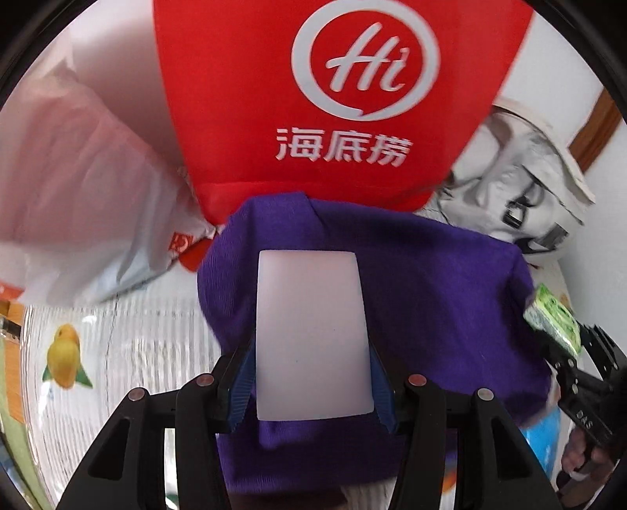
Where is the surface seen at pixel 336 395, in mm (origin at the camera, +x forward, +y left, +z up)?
(93, -11, -52)

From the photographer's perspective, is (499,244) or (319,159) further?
(499,244)

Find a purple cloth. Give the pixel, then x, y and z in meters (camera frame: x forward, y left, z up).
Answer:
[431, 290], at (0.210, -0.117, -0.017)

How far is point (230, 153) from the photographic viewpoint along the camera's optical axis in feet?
0.469

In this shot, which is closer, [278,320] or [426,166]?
[278,320]

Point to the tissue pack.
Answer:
(554, 317)

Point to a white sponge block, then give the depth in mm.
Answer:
(311, 334), 100 mm

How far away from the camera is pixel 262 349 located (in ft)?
0.315

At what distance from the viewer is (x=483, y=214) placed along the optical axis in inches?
8.18

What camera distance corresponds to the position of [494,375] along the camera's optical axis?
178mm

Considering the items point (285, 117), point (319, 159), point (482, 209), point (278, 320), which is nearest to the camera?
point (278, 320)

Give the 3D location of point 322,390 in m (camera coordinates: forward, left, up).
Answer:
(0.093, -0.006, -0.049)

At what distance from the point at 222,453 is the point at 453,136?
270mm

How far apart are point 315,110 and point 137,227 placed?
144 millimetres

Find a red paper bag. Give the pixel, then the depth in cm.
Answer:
[333, 98], 11.3 cm

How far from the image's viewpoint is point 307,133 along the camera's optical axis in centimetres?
13.5

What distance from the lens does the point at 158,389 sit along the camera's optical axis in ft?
0.470

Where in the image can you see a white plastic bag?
(78, 188)

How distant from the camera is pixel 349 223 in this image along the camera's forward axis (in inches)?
7.86

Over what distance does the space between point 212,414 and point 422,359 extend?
0.577 feet

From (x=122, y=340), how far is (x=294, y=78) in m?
0.226

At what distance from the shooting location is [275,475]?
0.357ft
